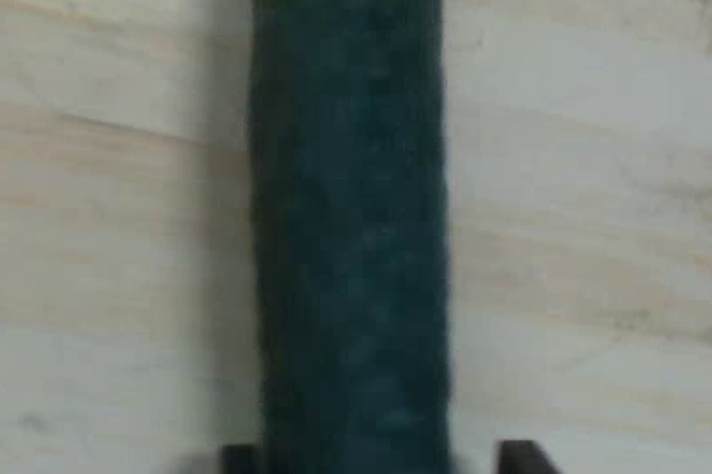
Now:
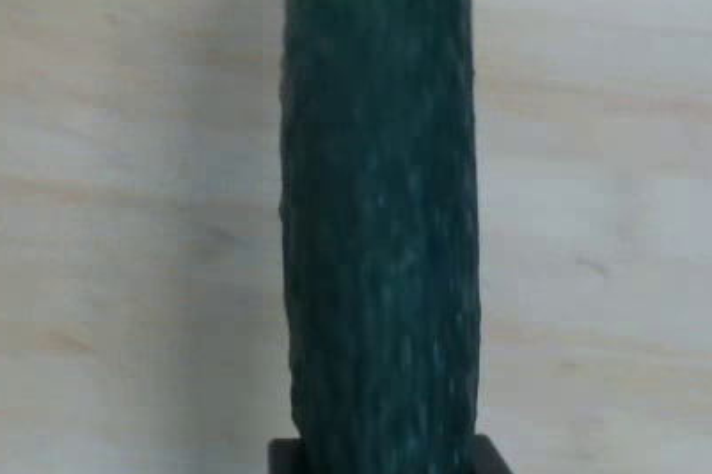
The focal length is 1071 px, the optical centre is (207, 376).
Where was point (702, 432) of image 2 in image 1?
[489, 301]
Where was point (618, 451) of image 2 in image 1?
hidden
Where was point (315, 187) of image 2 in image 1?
moved
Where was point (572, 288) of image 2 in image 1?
hidden
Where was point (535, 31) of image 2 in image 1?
out of view
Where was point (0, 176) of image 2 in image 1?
out of view
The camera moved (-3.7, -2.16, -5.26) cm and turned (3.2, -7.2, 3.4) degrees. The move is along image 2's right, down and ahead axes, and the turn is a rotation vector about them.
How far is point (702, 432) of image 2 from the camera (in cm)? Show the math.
Same point in image 1: (489, 301)
Lens distortion: small
Without the rotation = (489, 301) rotated by (-3.2, 7.2, -3.4) degrees = (634, 338)
Shift in y = 338 - 432 = -94 px
Pixels from centre = 338 - 376 = -38 px
Depth = (focal length · move down - pixels from centre · move ahead) / shift = (1071 · (-2.16) - (-38) · (-5.26)) / (-94) = (-2313.36 - 199.88) / (-94) = -2513.24 / (-94) = 26.7 cm
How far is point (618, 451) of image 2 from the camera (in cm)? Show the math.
Same point in image 1: hidden, so can't triangulate
Depth by eye ≈ 27.1 cm
